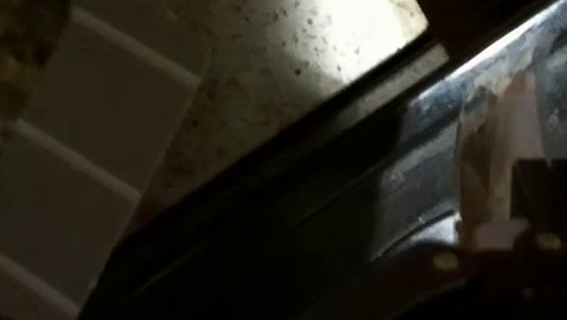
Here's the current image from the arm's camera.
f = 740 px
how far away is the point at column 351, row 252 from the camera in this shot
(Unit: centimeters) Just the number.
29.0

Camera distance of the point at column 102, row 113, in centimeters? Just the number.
17.6

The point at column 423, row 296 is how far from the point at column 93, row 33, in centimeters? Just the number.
10.1

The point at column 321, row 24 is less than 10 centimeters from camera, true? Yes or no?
no

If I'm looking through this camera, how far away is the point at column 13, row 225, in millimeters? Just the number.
178

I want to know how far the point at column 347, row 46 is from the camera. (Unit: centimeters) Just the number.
31.5

